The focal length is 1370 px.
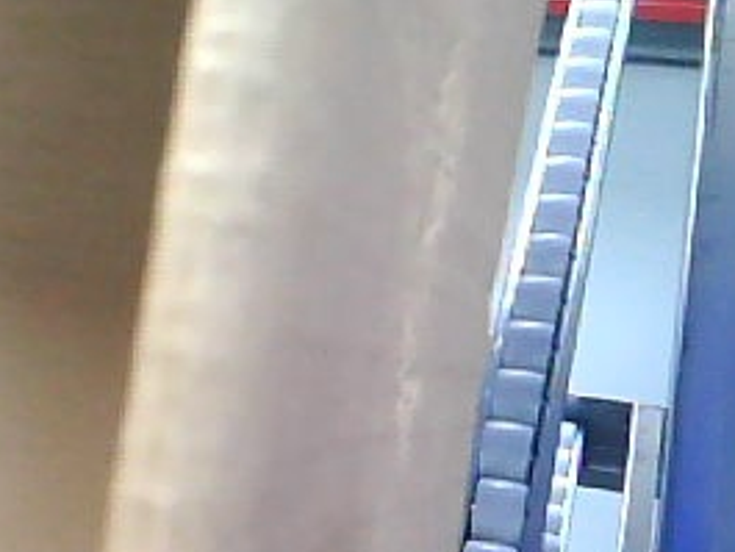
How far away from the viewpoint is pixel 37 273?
333mm

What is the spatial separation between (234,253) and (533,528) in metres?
0.55

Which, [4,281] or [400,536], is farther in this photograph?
[4,281]

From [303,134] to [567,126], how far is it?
0.78 m

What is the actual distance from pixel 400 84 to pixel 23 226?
24.6 centimetres

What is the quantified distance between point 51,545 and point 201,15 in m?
0.27

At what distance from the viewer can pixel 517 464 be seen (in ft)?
2.10

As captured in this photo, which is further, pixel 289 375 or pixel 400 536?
pixel 400 536

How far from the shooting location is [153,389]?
0.07m

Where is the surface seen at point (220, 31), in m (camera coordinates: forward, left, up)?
(0.077, 0.008, 0.014)

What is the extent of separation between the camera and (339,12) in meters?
0.09

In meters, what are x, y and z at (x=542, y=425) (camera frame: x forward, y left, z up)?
(0.660, -0.081, -0.070)

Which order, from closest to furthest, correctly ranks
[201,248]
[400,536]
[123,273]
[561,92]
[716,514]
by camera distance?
[201,248] → [400,536] → [123,273] → [716,514] → [561,92]

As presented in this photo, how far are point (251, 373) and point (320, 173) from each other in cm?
1.4

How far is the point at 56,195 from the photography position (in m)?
0.33

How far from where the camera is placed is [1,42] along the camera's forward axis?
0.34 meters

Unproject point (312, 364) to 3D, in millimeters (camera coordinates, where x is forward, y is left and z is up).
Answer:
(87, 3, -6)

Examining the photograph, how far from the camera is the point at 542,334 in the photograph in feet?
2.33

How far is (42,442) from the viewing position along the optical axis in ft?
1.07

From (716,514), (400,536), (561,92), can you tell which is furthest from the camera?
(561,92)

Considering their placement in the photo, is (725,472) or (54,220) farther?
(725,472)

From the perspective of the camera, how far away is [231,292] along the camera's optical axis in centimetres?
7.5

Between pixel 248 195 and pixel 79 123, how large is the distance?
26.6 cm
